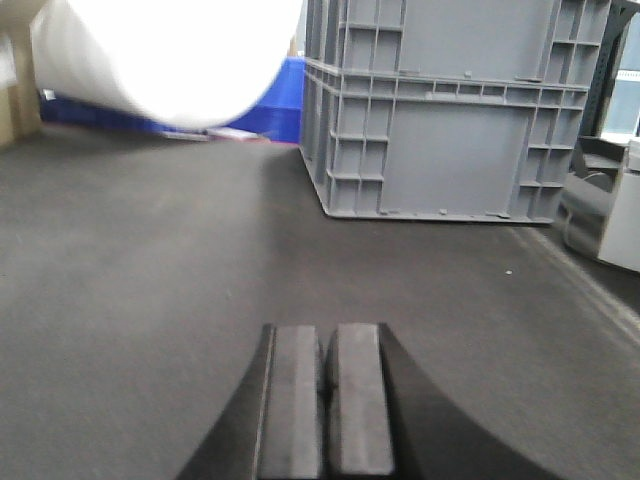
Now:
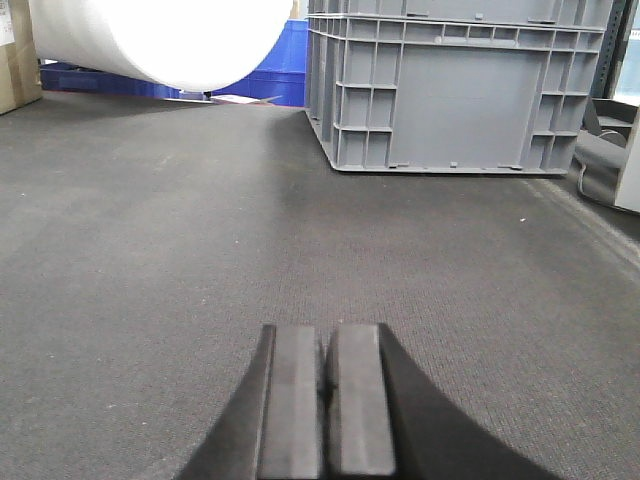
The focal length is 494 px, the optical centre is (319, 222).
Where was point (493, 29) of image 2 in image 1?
[482, 86]
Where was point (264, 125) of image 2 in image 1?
[259, 164]
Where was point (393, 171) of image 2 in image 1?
[384, 217]
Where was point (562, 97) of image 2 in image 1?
[548, 150]
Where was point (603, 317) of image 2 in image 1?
[583, 381]
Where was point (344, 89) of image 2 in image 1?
[338, 140]
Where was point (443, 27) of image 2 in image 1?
[434, 84]
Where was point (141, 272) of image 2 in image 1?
[133, 326]
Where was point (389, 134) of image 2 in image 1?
[381, 183]
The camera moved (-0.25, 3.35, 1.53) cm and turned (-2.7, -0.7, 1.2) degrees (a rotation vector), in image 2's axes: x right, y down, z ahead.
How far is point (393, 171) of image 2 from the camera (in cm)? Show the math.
Match in image 1: (384, 217)
Lens distortion: small
Corrected for the turn = (384, 217) rotated by (2.7, 0.7, -1.2) degrees = (390, 192)
Disparity in y = 192 − 171 = 21 px
Pixels from centre = 192 − 222 = -30 px
Depth = (focal length × move down − pixels from centre × move ahead) / disparity = (494 × 3.35 − (-30) × 1.53) / 21 = (1654.9 − (-45.9)) / 21 = 1700.8 / 21 = 81.0 cm
